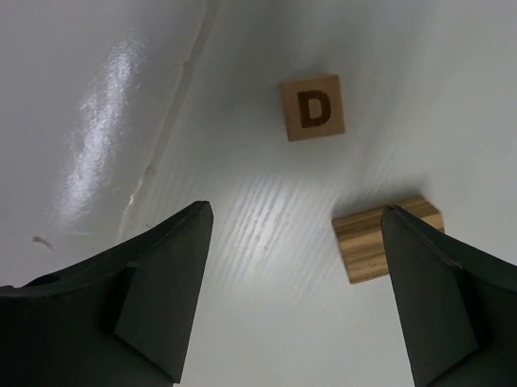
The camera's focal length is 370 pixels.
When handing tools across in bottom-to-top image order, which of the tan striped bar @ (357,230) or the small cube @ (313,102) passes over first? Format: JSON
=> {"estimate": "the tan striped bar"}
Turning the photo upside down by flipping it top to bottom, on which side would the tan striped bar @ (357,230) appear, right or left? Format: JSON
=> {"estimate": "right"}
